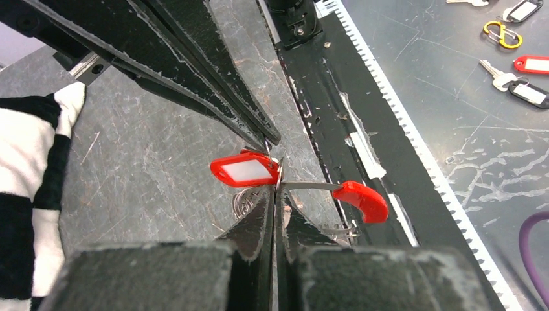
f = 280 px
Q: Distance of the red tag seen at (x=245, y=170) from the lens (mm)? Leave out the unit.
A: 144
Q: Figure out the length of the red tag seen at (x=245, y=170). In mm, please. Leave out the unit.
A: 36
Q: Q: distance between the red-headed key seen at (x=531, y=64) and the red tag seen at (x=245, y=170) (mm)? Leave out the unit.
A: 398
